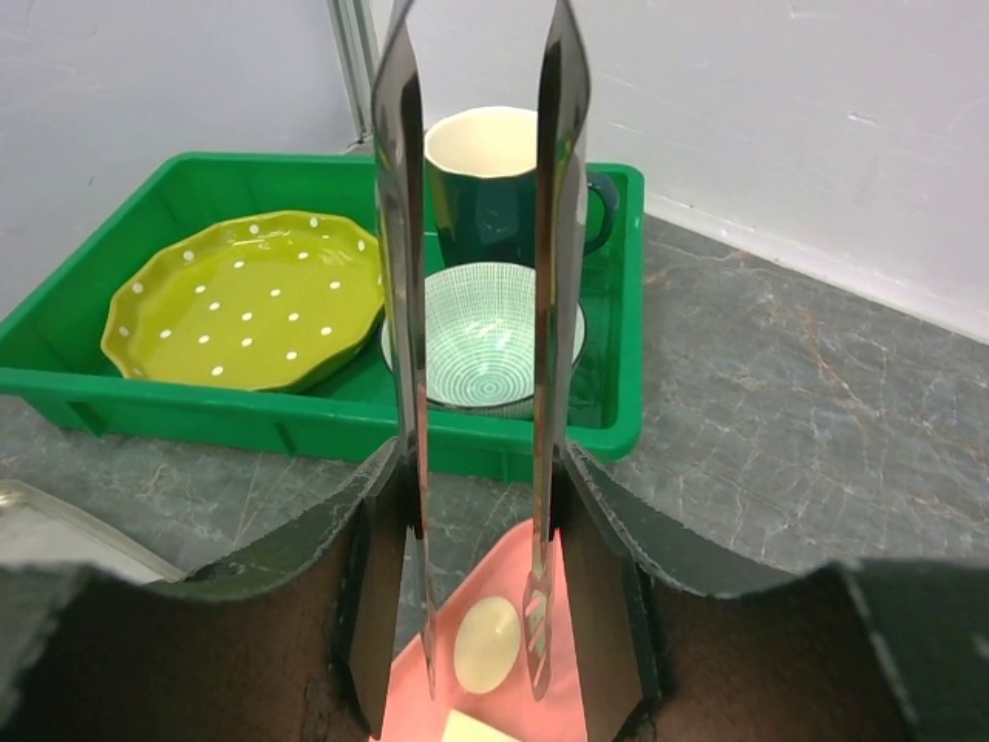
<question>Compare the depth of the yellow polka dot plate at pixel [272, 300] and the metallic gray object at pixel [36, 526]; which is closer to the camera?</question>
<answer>metallic gray object</answer>
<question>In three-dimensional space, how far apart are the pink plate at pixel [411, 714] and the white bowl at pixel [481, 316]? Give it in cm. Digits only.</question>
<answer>21.2</answer>
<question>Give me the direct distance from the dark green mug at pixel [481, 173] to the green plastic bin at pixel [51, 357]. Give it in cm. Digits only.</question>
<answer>29.1</answer>
